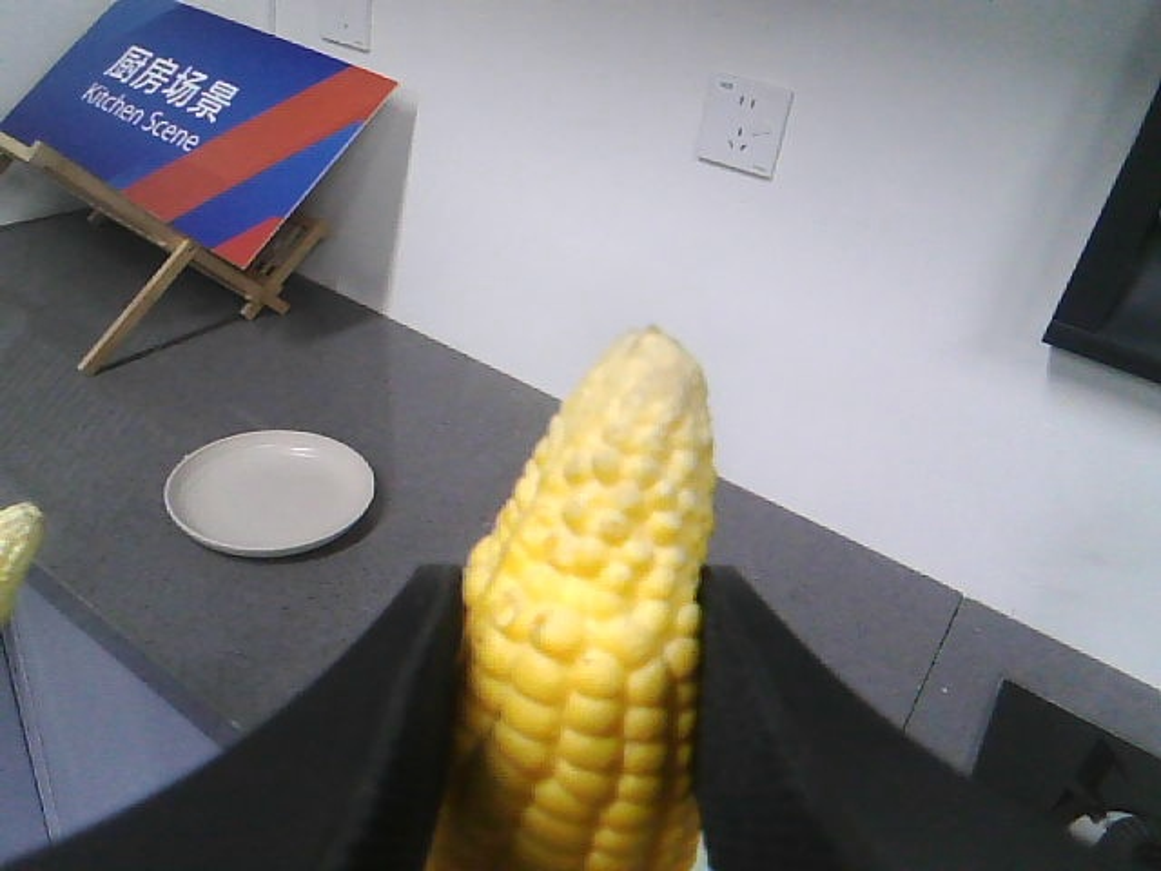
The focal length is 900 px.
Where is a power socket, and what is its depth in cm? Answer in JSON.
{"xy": [744, 118], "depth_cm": 92.4}
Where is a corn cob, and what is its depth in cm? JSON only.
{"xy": [577, 703], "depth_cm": 9.0}
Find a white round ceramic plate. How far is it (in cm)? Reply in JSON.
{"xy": [267, 490], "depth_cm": 93.3}
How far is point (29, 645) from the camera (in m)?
0.914
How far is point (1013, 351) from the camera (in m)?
0.864
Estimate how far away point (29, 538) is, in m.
0.279
